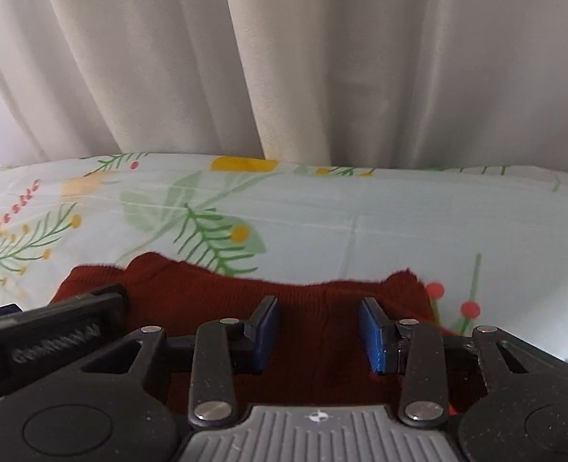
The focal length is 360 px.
**Question:** Which of the spot at pixel x=113, y=65 and the spot at pixel x=556, y=339 is at the greater distance from the camera?
A: the spot at pixel x=113, y=65 B: the spot at pixel x=556, y=339
**Answer:** A

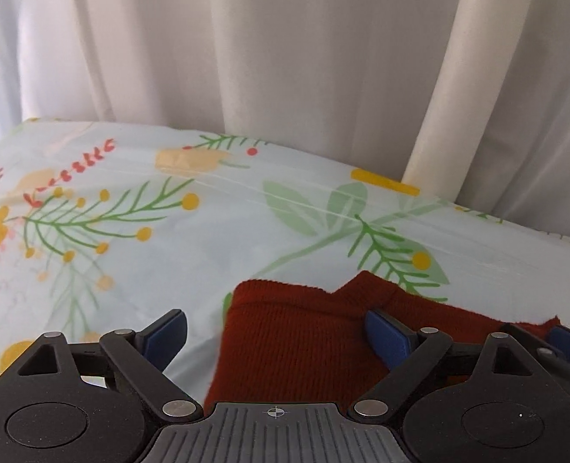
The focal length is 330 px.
**Question:** Which of the spot at pixel x=317, y=70 and the spot at pixel x=173, y=278 is at the greater distance from the camera?
A: the spot at pixel x=173, y=278 B: the spot at pixel x=317, y=70
**Answer:** B

